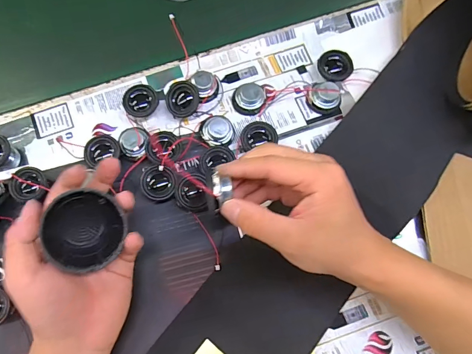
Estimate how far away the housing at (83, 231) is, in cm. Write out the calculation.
Edge pixels: (39, 231), (127, 231)
Real size ≈ 6.7 cm
Size in the image = 127 - 39 = 88 px
Focal length ≈ 360 px
Depth = focal length × real size / size in the image = 360 × 6.7 / 88 = 27.4 cm
